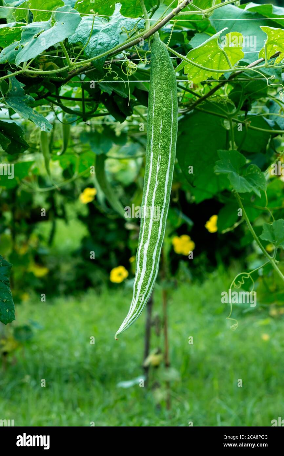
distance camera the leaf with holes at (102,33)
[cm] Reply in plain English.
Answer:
100.1 cm, roughly.
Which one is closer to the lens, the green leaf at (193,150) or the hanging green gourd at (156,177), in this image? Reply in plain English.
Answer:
The hanging green gourd is closer.
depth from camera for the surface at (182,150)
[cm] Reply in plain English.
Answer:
Around 135.5 cm.
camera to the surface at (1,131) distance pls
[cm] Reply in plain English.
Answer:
Roughly 113.5 cm from the viewpoint.
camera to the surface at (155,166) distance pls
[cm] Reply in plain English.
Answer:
It's about 96.3 cm away.
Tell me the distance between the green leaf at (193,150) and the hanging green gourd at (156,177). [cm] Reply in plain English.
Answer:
Straight line: 40.5 cm.
